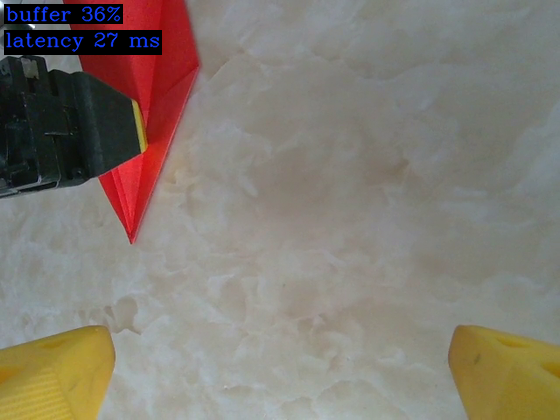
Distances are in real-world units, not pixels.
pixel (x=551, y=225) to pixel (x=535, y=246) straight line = 1.0 centimeters
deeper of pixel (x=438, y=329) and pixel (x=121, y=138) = pixel (x=121, y=138)
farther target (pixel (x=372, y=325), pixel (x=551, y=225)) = pixel (x=372, y=325)
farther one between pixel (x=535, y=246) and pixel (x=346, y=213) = pixel (x=346, y=213)
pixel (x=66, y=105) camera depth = 18.6 centimeters
